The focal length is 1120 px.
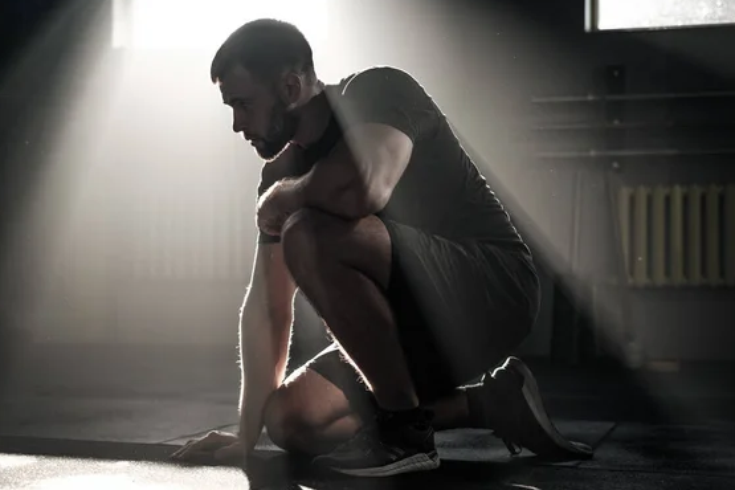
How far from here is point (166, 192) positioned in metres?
4.92

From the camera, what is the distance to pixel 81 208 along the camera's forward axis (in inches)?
197

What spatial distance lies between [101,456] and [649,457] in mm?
971

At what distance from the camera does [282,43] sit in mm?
1766

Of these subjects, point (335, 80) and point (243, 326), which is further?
point (335, 80)

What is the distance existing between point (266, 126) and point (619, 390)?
1.84 m

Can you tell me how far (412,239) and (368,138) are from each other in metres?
0.18

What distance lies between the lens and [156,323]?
196 inches

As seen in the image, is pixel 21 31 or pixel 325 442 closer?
pixel 325 442

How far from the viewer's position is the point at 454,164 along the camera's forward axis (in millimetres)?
1835

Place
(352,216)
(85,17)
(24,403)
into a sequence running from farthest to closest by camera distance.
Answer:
(85,17) → (24,403) → (352,216)

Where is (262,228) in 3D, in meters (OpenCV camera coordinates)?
(-0.17, -0.03, 1.82)

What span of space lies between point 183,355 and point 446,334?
2731 mm

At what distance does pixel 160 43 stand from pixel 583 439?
3.38m

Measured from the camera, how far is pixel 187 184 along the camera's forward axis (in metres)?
4.92

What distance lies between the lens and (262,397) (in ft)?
6.19

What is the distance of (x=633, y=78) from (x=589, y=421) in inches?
86.9

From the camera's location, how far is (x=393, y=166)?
1679mm

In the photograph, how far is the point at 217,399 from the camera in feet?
9.79

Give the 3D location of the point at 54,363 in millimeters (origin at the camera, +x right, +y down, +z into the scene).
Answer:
(-1125, 427, 4034)

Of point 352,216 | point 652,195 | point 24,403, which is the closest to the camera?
point 352,216

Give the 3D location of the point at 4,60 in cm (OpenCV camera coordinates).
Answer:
(-168, -86, 519)

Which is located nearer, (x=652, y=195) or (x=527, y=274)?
(x=527, y=274)
